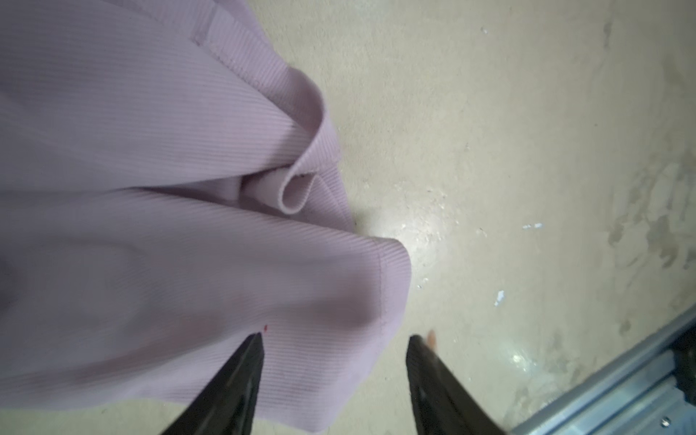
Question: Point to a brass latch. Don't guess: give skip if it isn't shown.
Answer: skip

